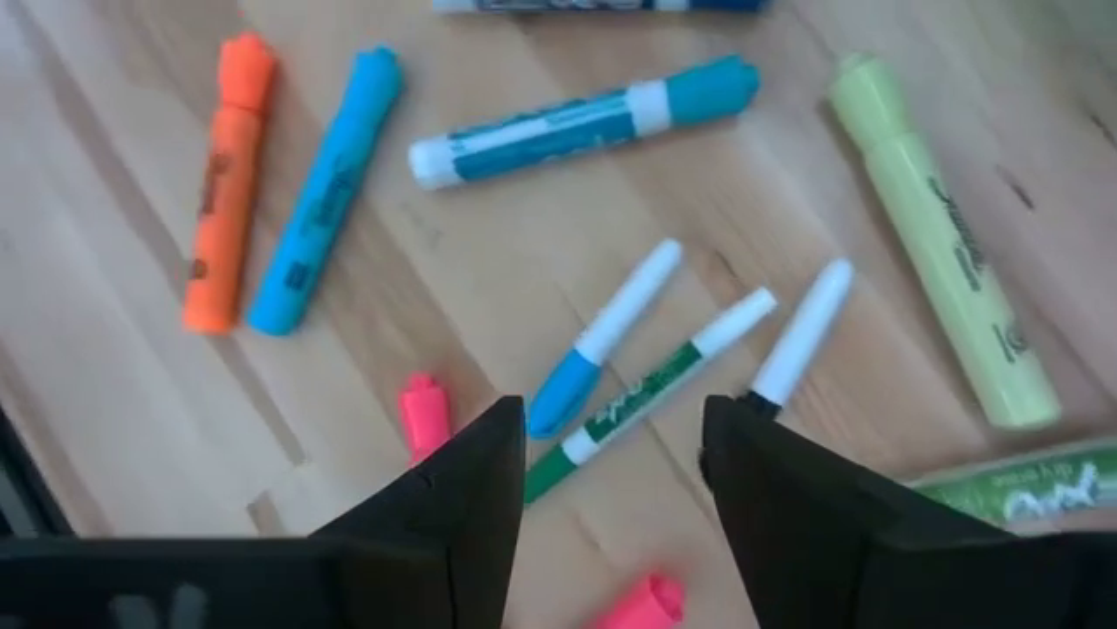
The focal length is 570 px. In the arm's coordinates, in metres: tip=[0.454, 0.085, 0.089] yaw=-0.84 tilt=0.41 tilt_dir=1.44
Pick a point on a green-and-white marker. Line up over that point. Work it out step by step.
Green-and-white marker: pixel (655, 393)
Where the gripper would land: (663, 358)
Gap right in the image ≈ -0.002 m
Gap up in the image ≈ -0.011 m
Image right, in the arm's axes = (cos(yaw), sin(yaw)) = (cos(-0.84), sin(-0.84)) = (0.667, -0.745)
Image up, in the arm's axes = (-sin(yaw), cos(yaw)) = (0.745, 0.667)
Move = gap right · image right + gap up · image up = -0.002 · (0.667, -0.745) + (-0.011) · (0.745, 0.667) = (-0.010, -0.006) m
Target = tip + move = (0.454, 0.085) + (-0.010, -0.006) = (0.444, 0.079) m
Length of the move = √((-0.010)² + (-0.006)²) = 0.012 m
Already lined up (within 0.02 m)? 0.012 < 0.02, so yes
